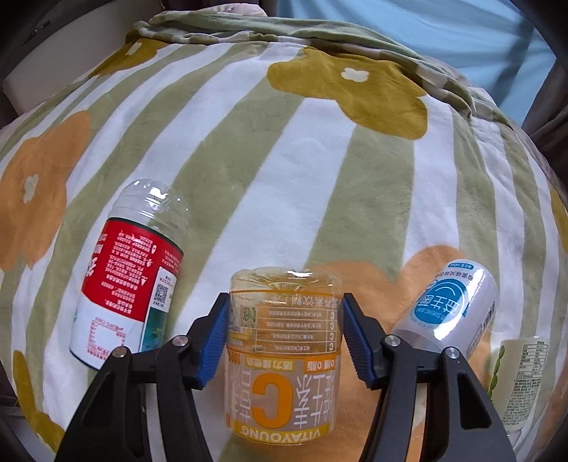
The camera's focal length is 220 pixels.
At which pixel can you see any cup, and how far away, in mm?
x=284, y=352, 85 millimeters
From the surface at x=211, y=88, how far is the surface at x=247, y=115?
Close to 91 millimeters.
